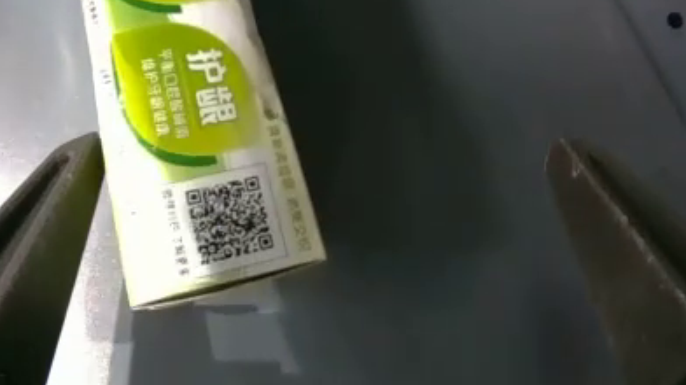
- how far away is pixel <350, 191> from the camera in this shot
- 0.175 m
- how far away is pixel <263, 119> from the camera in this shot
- 0.115 m
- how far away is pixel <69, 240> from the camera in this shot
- 0.103 m
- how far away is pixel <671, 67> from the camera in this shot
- 0.209 m
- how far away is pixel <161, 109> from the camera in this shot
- 0.108 m
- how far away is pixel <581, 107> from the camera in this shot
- 0.205 m
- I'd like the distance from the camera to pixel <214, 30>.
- 0.113 m
